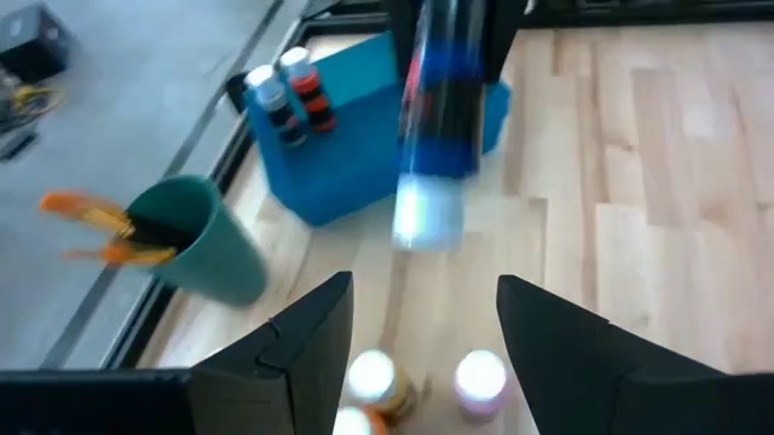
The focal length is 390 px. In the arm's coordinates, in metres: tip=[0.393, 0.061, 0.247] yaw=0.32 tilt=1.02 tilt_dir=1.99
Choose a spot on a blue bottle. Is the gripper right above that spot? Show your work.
Blue bottle: at (438, 121)
Spot straight below the gripper: below the picture
Gap right in the picture ~ 0.009 m
Gap up in the picture ~ 0.052 m
Picture right, in the arm's axes = (cos(yaw), sin(yaw)) = (cos(0.32), sin(0.32)) = (0.949, 0.315)
Picture up, in the arm's axes = (-sin(yaw), cos(yaw)) = (-0.315, 0.949)
Move = gap right * picture right + gap up * picture up = 0.009 * (0.949, 0.315) + 0.052 * (-0.315, 0.949) = (-0.008, 0.052) m
Goal = tip + move = (0.393, 0.061) + (-0.008, 0.052) = (0.385, 0.113) m
Length of the move = sqrt((-0.008)**2 + 0.052**2) = 0.053 m
Lined up (within 0.02 m)? 0.053 >= 0.02, so no
